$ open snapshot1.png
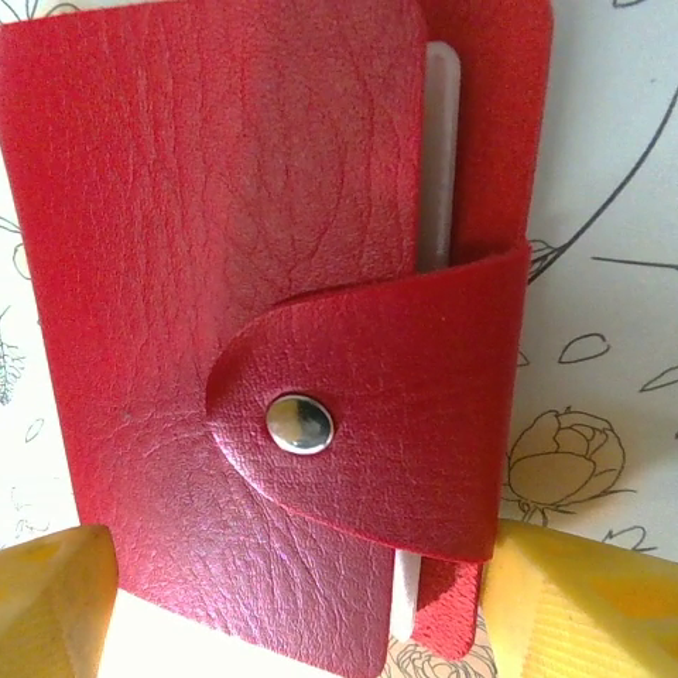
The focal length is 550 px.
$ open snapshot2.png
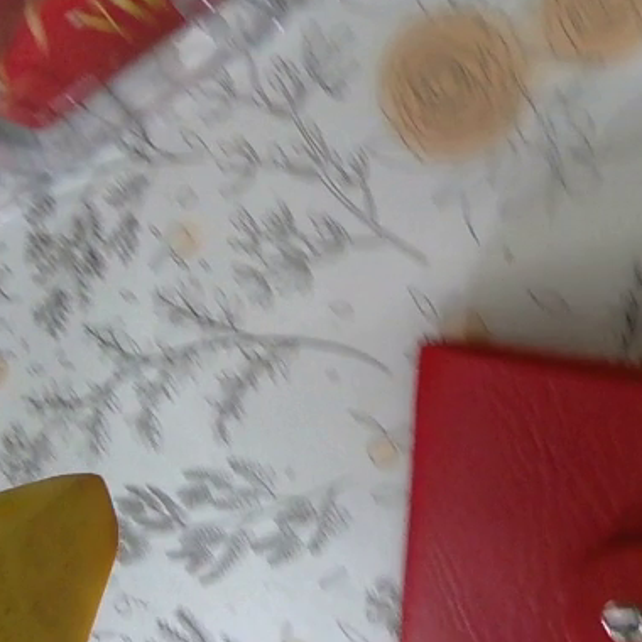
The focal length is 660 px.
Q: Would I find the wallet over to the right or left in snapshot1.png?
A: left
